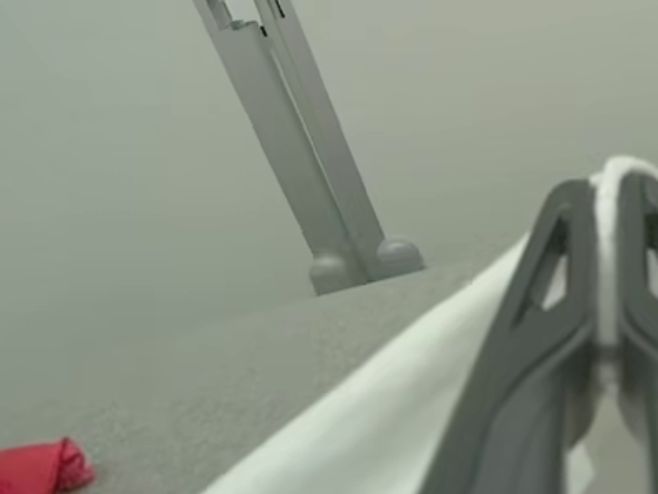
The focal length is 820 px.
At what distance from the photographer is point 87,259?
34.11 inches

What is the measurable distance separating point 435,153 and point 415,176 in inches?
1.18

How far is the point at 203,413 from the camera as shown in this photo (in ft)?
1.37

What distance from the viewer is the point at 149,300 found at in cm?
88.0

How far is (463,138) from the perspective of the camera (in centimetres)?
72.3

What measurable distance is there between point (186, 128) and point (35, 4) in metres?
0.15

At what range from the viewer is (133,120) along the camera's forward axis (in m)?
0.78

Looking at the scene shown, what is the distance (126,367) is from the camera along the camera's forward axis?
19.67 inches

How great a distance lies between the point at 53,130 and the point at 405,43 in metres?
0.32

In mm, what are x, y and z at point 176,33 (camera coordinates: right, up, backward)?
(-124, 179, -730)

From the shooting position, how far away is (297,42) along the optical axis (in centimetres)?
71.3

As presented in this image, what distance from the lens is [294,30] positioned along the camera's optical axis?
27.86 inches

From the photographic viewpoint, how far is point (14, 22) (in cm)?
75.5

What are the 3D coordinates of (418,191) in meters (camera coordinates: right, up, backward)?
(0.080, 0.049, -0.762)

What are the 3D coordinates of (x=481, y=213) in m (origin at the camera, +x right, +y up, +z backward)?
(0.138, 0.029, -0.759)
